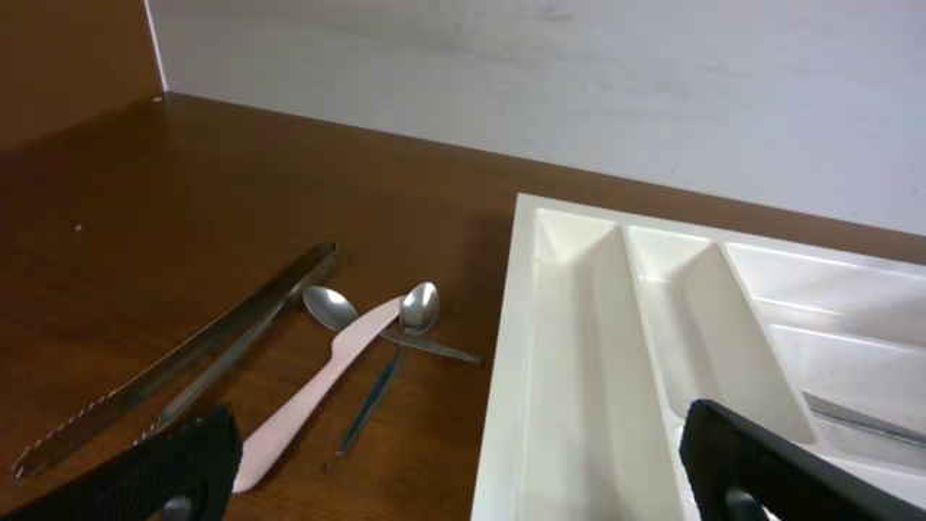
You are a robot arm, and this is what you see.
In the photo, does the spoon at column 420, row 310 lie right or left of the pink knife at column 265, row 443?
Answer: right
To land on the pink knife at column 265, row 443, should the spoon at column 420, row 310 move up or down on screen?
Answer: down
